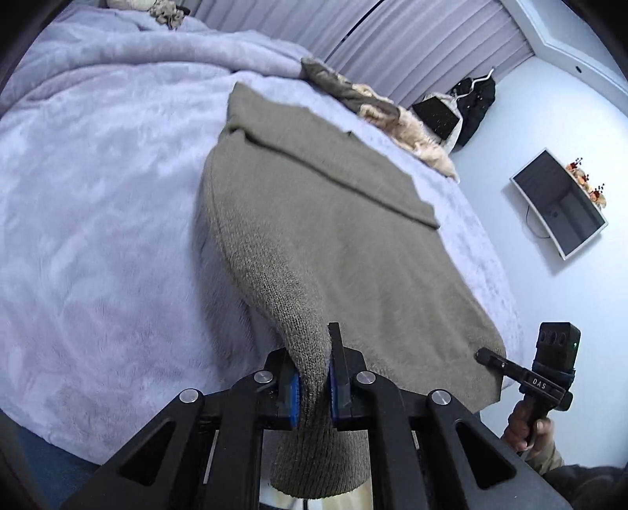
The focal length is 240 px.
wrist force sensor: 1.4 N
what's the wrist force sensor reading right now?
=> 1.4 N
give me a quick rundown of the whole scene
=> A gripper is holding the sleeve of an olive-brown knit garment laid out on a bed with a pale lavender cover. On the right, a hand holds a second black gripper device at the garment's edge. Behind the bed are pleated curtains and a white wall with a screen on it.
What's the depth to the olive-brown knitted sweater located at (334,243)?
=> The distance between the lens and the olive-brown knitted sweater located at (334,243) is 24.3 cm.
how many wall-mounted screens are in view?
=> Just one
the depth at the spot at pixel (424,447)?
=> Looking through the camera, the spot at pixel (424,447) is about 5.7 cm away.
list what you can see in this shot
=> An olive-brown knit garment, a lavender bed cover, a crumpled tan garment, black grippers, a hand, curtains, a wall-mounted screen and some hanging dark items.
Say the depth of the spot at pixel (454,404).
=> The spot at pixel (454,404) appears at a camera distance of 6.3 cm.
